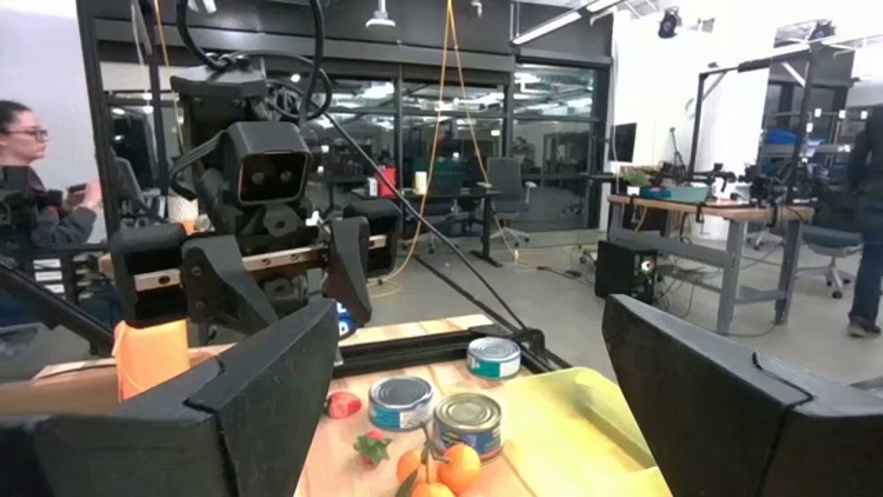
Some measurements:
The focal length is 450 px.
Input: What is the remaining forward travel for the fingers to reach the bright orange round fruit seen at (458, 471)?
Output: roughly 23.6 cm
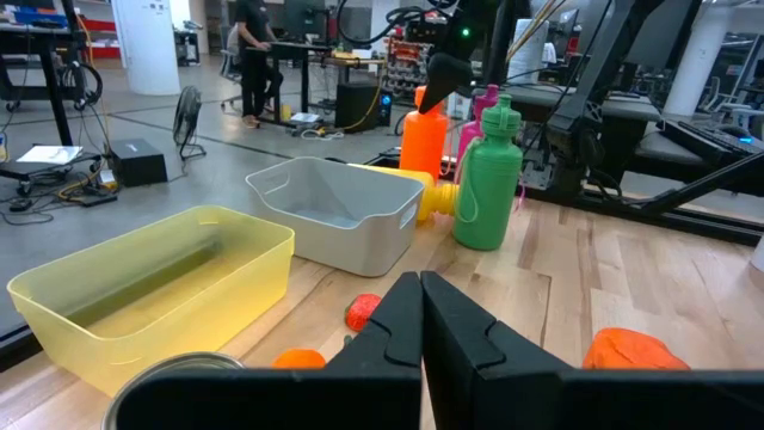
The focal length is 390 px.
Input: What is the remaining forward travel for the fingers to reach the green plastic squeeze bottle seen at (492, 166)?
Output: roughly 36.6 cm
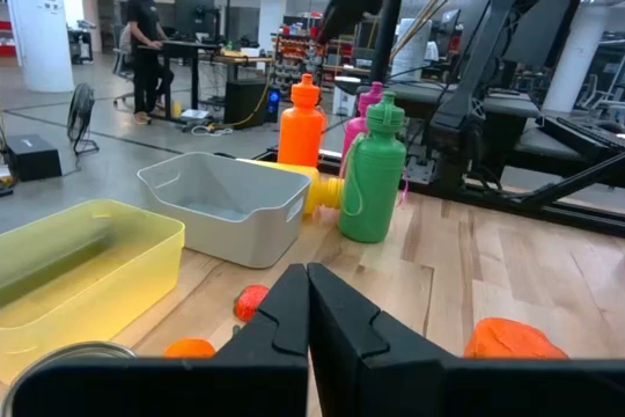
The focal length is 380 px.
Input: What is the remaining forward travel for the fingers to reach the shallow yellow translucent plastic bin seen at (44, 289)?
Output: roughly 21.7 cm
